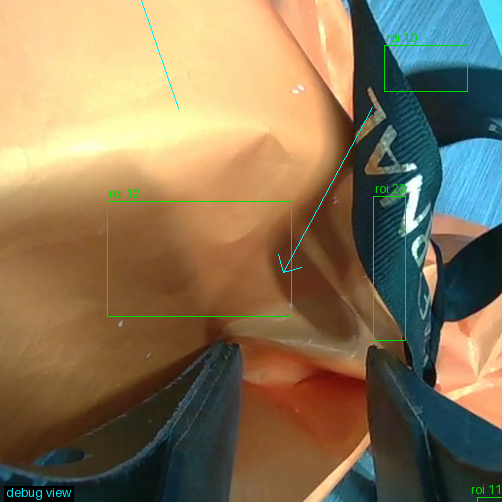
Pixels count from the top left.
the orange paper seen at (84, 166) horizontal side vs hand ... left
